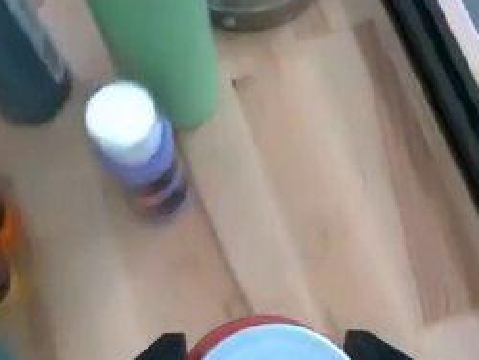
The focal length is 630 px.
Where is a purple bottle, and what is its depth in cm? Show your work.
Position in the image: (127, 123)
Opposite edges: (109, 169), (169, 128)
Size in pixels = sqrt((169 - 109)^2 + (169 - 128)^2) = 73 px
True size ≈ 3.0 cm
Distance from the camera = focal length * true size / size in pixels = 630 * 3.0 / 73 = 25.9 cm
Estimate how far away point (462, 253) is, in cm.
31.7
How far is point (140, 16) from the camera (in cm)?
23.8
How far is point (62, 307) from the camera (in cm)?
32.5
